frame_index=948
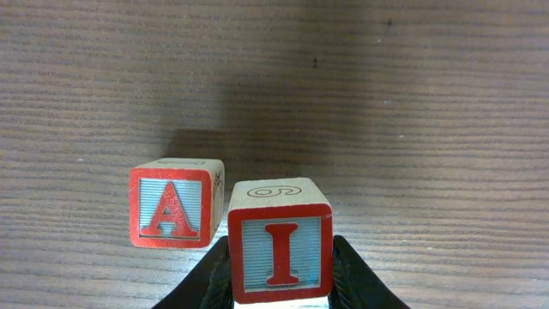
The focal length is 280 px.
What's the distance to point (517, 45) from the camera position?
128 millimeters

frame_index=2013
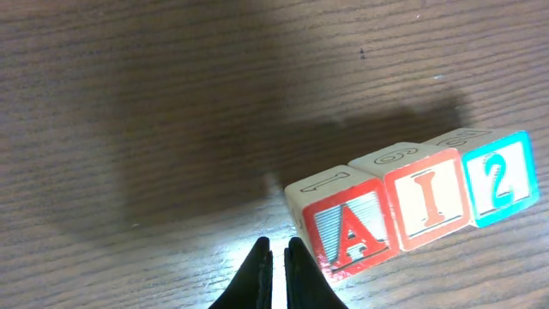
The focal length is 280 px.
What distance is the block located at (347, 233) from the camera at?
92 millimeters

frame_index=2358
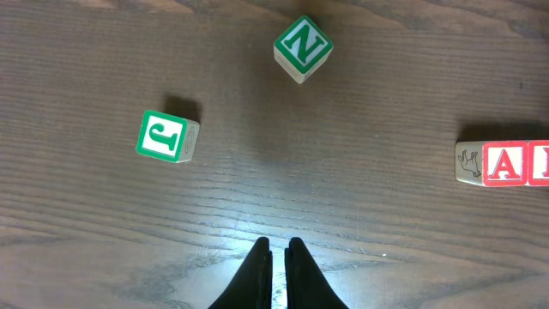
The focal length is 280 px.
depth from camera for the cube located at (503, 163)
183 millimeters

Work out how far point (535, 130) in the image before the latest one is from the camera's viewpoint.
140 millimeters

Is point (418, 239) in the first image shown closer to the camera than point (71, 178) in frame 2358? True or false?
True

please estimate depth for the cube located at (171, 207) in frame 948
100 millimeters

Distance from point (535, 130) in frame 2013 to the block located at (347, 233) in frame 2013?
124 millimeters

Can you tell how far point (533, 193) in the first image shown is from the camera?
137 millimeters

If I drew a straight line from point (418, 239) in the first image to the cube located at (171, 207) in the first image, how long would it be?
116 millimeters

